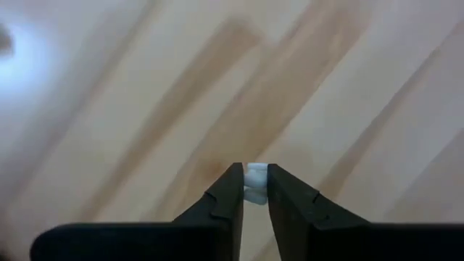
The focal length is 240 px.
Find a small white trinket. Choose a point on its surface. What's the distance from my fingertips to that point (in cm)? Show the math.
Where the fingertips would meet: at (255, 173), depth ≈ 11.0 cm
Small white trinket: at (255, 177), depth ≈ 10.7 cm
Forward = object depth - fingertip depth = 10.7 - 11.0 = -0.3 cm
Right of the fingertips ≈ 0.0 cm
Down from the fingertips ≈ 0.2 cm
Straight-line distance = √(forward² + right² + down²) = √((-0.3)² + 0.0² + 0.2²) = 0.4 cm
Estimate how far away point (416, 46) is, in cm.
16.0
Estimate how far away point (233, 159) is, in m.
0.178
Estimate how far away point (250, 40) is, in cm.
17.5
